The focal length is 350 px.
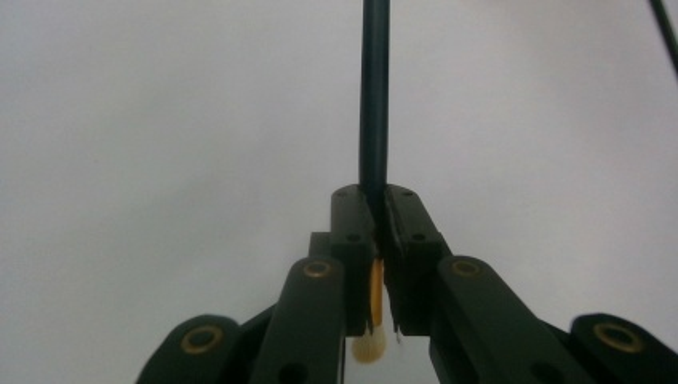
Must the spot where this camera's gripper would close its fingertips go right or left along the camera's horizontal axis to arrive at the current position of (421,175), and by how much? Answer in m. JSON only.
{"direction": "right", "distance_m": 0.033}

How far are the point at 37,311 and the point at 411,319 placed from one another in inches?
5.79

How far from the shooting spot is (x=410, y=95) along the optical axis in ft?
0.633

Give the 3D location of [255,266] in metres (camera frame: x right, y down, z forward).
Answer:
(-0.038, 0.033, 0.155)

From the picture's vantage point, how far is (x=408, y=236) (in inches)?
3.02

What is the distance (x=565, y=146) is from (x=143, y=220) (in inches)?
9.12

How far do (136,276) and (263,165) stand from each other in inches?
2.82

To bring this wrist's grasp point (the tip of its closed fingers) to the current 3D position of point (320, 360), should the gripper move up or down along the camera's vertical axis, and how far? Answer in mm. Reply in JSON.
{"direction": "down", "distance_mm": 17}

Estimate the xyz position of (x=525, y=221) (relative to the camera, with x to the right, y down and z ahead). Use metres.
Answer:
(0.102, 0.016, 0.189)

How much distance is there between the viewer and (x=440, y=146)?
0.621ft

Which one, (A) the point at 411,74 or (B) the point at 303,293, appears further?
(A) the point at 411,74

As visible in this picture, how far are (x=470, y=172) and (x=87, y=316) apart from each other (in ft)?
0.625

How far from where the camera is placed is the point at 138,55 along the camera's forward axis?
167 mm

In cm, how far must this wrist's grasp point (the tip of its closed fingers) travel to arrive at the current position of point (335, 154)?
6.9

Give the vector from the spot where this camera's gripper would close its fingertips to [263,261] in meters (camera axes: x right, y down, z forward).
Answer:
(-0.044, 0.024, 0.043)

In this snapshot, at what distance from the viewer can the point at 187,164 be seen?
0.524 feet

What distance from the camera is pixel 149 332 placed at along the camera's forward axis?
14.1 cm

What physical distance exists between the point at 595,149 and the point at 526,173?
0.055 metres

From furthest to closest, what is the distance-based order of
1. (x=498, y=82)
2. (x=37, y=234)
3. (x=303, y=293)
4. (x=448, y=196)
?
(x=498, y=82)
(x=448, y=196)
(x=37, y=234)
(x=303, y=293)

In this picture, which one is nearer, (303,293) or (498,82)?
(303,293)

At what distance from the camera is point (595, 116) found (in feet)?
0.715

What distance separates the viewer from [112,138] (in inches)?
6.13

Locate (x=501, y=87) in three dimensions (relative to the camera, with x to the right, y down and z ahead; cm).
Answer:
(9.7, -6.3, 20.8)

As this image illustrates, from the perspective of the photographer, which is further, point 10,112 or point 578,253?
point 578,253

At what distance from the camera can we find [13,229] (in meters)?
0.140

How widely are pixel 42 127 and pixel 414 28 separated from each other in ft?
0.641

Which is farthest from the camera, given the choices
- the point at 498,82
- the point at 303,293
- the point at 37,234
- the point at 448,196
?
the point at 498,82
